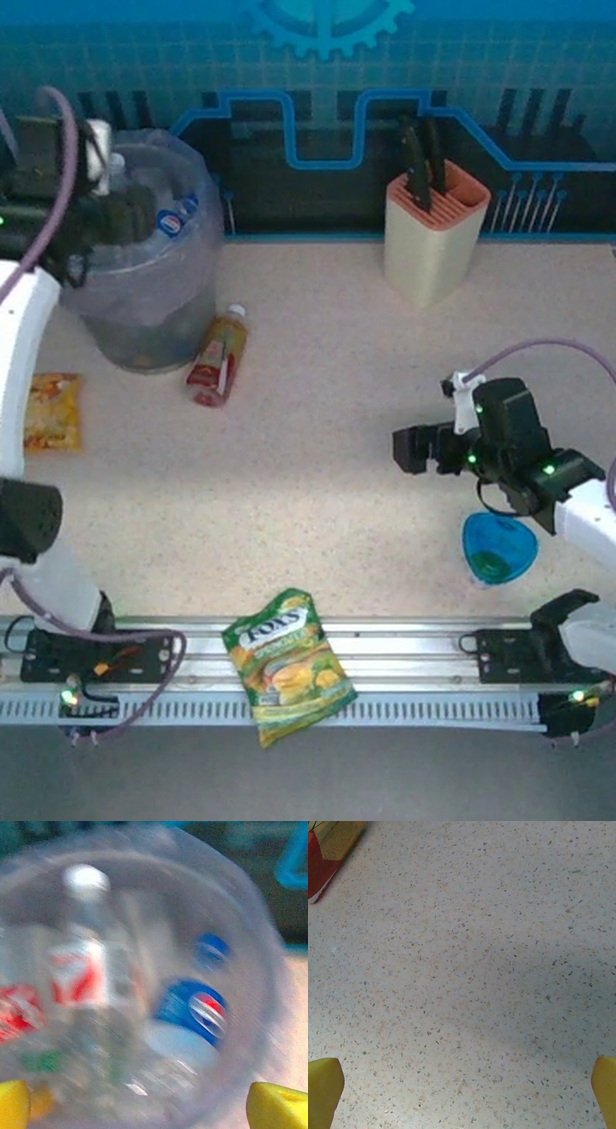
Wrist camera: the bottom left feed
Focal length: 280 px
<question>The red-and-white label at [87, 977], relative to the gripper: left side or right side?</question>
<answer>left</answer>
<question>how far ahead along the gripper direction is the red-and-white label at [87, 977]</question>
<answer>around 132 millimeters</answer>
